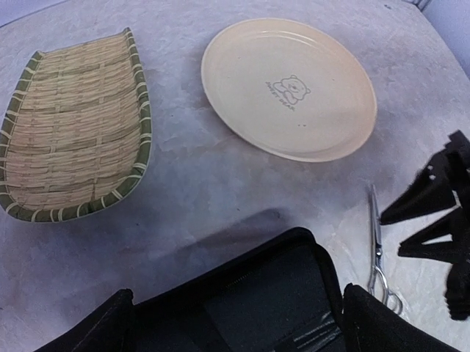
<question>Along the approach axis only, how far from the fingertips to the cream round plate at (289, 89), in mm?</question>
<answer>~228 mm</answer>
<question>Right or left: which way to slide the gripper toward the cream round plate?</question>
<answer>right</answer>
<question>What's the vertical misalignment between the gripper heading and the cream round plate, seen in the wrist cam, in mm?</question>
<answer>up 53 mm</answer>
